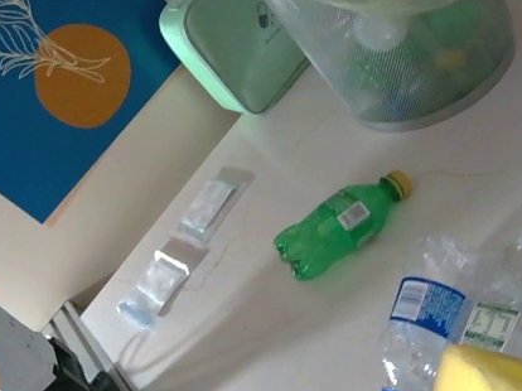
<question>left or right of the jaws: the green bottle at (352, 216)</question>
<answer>Right.</answer>
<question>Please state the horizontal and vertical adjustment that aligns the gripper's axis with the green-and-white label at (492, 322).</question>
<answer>Right by 20.3 centimeters; down by 17.3 centimeters.</answer>
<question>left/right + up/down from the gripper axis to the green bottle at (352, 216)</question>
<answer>Right by 14.3 centimeters; down by 18.0 centimeters.</answer>
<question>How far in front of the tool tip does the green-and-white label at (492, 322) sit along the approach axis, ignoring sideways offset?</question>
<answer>20.9 centimeters.</answer>
